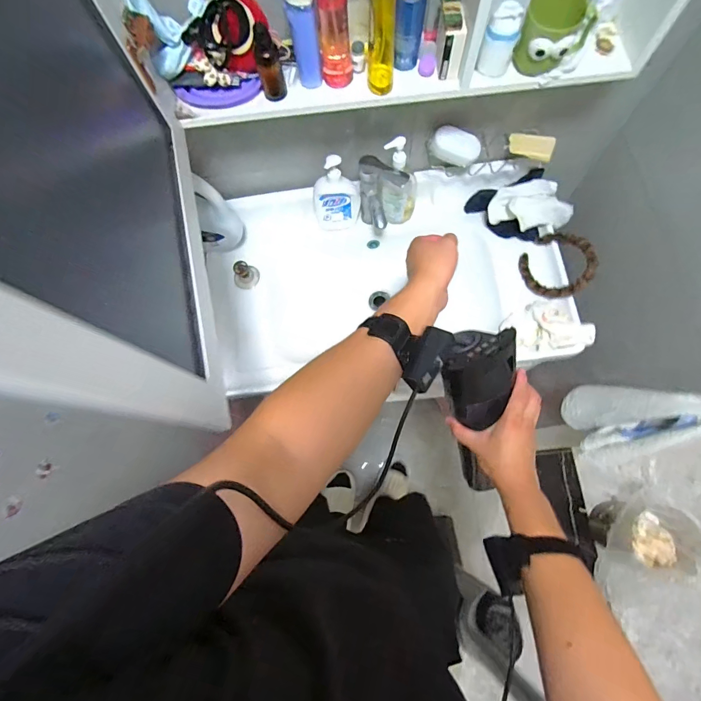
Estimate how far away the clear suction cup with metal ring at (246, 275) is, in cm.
89.4
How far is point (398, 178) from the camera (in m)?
0.780
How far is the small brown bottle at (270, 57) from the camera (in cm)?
55.2
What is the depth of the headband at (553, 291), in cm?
81.5
